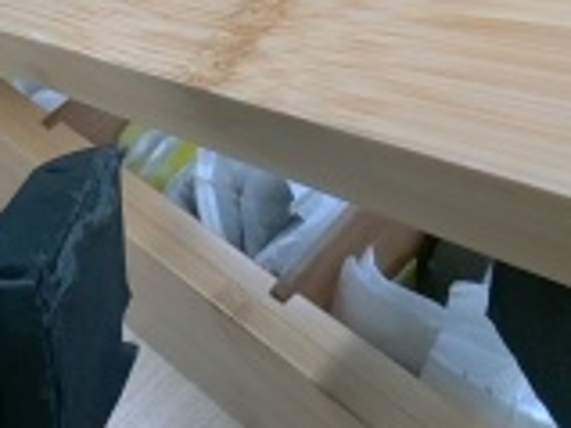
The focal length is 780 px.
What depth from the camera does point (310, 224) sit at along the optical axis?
17.0 centimetres

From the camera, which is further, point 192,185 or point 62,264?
point 192,185

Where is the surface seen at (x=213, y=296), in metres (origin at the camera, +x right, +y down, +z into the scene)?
(-0.014, 0.016, 0.147)

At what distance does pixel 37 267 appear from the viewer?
80 mm

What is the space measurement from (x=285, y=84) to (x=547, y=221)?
3.5cm

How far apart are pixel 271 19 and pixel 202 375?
12.0 centimetres

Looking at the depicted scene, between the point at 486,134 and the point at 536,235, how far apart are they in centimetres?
1.1

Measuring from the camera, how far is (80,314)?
0.088 m

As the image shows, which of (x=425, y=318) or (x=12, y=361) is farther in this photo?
(x=425, y=318)

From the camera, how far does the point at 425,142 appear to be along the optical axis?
7.9cm

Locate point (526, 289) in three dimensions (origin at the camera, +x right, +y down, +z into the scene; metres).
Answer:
(0.030, 0.009, 0.097)

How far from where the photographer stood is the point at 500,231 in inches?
3.05

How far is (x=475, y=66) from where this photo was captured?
85 millimetres

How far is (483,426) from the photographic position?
0.128 m

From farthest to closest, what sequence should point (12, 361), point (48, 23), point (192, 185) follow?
point (192, 185), point (48, 23), point (12, 361)

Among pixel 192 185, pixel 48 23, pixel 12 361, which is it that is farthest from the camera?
pixel 192 185

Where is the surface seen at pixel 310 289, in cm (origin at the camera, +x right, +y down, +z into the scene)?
(0.5, 1.4, 14.8)

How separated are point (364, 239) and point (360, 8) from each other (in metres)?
0.066

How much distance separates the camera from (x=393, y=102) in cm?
8.4

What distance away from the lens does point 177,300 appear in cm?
16.4

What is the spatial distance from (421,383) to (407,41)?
6.5 centimetres

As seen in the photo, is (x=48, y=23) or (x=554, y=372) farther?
(x=48, y=23)
